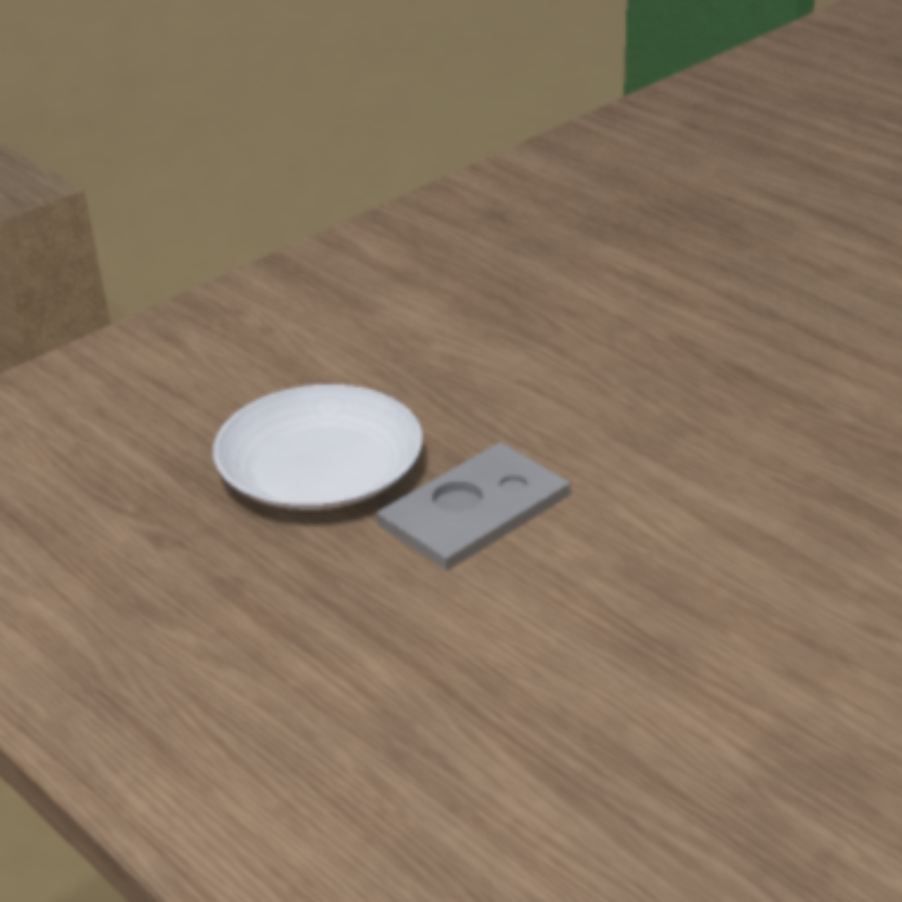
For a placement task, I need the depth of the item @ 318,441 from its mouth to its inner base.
approx. 0.016 metres
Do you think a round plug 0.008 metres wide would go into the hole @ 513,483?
yes
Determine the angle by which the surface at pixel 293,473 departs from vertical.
approx. 90 degrees
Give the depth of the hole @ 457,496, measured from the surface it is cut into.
approx. 0.007 metres
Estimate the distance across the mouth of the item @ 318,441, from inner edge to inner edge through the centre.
approx. 0.110 metres
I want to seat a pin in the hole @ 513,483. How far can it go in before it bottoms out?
approx. 0.004 metres
